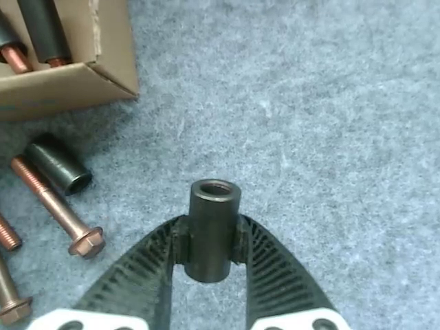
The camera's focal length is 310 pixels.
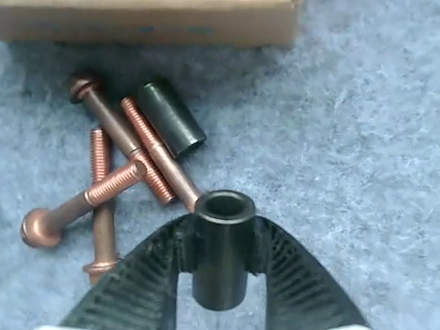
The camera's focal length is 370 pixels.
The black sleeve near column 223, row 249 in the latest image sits 11 centimeters from the camera.
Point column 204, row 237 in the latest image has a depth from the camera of 11 centimeters.
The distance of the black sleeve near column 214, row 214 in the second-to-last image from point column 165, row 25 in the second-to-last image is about 13 centimeters.
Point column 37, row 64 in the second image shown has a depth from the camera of 19 centimeters.
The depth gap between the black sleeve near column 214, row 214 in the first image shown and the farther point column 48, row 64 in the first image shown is 8 centimeters.
